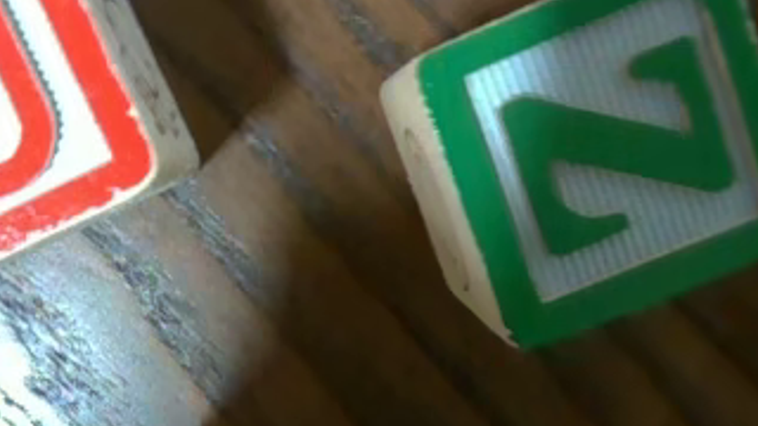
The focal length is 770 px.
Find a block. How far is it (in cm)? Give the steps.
Pixel: (586, 121)
Edges: (545, 0), (656, 302)
Size in the image = sqrt((656 - 545)**2 + (302 - 0)**2) = 322 px
Real size ~ 3.0 cm
Distance = focal length * real size / size in the image = 770 * 3.0 / 322 = 7.2 cm
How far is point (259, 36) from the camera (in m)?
0.098
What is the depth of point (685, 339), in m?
0.103
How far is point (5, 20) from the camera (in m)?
0.070
